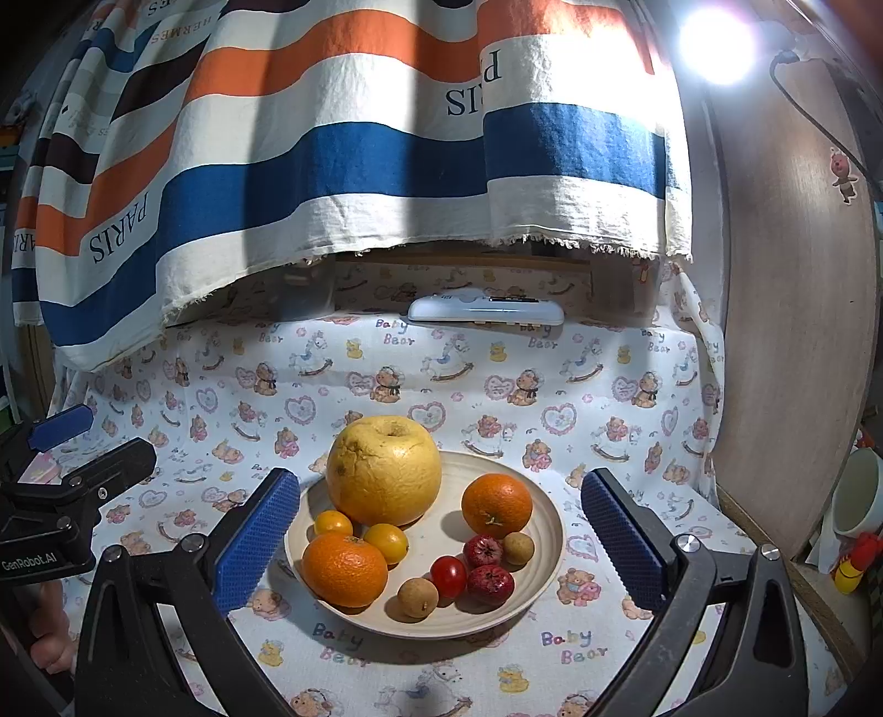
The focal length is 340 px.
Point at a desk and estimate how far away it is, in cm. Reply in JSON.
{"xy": [635, 386], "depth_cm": 30.4}
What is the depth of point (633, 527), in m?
0.071
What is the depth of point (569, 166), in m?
0.203
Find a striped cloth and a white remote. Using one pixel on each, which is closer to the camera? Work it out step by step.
Striped cloth: pixel (331, 166), depth ≈ 21.6 cm
White remote: pixel (486, 310), depth ≈ 29.1 cm
Comparison: 21.6 < 29.1
Closer: striped cloth
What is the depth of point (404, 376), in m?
0.316
